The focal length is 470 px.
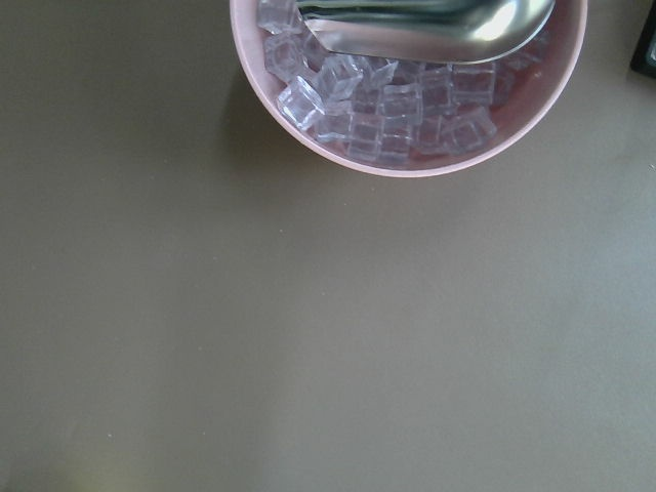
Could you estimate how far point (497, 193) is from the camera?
1.180 feet

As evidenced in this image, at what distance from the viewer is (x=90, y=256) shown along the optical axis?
35.9 cm

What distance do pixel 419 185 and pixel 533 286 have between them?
11.6cm

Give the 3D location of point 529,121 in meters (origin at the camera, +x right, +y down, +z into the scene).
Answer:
(0.111, -0.069, 0.264)

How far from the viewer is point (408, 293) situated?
35.9 centimetres

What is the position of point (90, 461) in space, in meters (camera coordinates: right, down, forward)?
(-0.181, 0.165, 0.358)

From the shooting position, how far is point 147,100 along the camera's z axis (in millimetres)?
359

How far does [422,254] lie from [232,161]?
0.528 feet

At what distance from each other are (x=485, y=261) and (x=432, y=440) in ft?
0.463

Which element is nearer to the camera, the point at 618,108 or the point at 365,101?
the point at 365,101

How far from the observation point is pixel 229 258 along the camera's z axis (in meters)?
0.359

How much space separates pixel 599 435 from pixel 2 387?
455 millimetres

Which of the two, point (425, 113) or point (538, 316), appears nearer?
point (425, 113)

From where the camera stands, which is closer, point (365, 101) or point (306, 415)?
point (365, 101)

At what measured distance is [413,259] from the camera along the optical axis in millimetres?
359

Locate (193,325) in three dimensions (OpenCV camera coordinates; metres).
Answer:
(-0.103, 0.061, 0.359)

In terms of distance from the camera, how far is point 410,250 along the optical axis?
1.179 ft

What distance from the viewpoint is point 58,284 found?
0.359 meters

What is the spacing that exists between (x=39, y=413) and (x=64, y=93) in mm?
244

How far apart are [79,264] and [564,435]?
390 mm

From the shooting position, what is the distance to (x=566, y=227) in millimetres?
359
